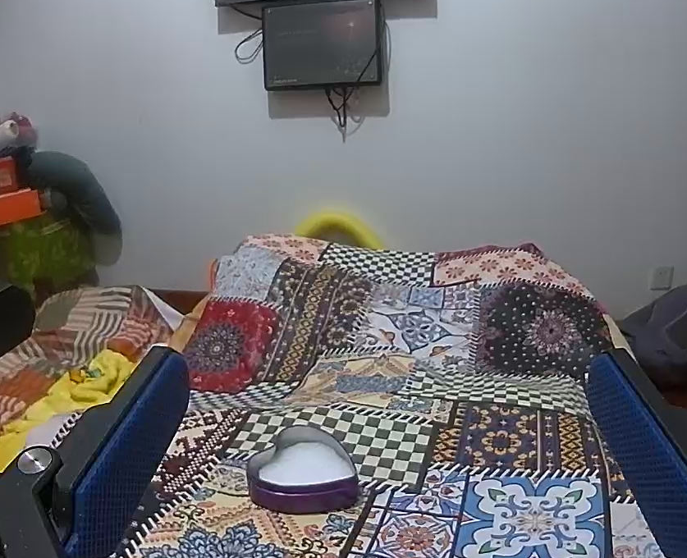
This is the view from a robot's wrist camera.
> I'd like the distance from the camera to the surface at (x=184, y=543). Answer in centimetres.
Depth: 39 centimetres.
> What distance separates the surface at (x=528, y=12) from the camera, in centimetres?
The depth is 140 centimetres.
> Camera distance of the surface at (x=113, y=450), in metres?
It's about 0.08 metres away.
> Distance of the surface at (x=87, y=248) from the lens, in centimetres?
190 centimetres.
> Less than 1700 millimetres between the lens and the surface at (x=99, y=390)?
Yes.
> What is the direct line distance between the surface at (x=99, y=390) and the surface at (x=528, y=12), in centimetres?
~158 centimetres
